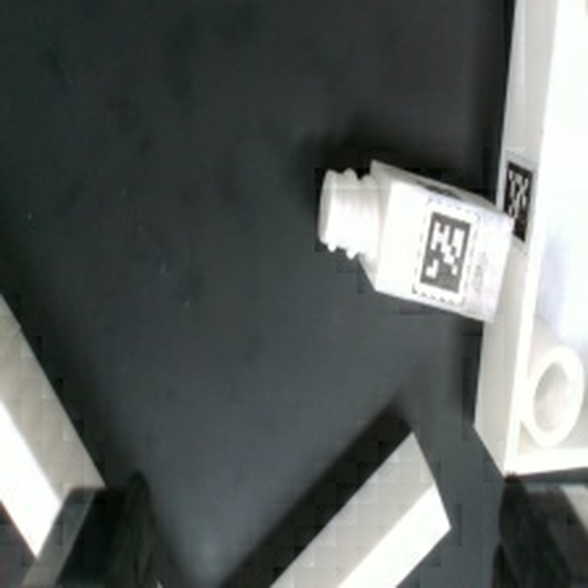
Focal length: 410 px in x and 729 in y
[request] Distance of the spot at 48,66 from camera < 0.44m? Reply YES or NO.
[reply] YES.
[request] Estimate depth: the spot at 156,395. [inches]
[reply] The camera is 8.6in from the spot at 156,395.
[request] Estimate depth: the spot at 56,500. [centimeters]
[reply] That's 19.2cm.
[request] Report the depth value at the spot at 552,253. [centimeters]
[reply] It's roughly 23.6cm from the lens.
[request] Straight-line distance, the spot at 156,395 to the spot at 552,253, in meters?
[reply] They're about 0.224m apart.
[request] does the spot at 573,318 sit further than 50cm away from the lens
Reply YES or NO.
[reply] NO.
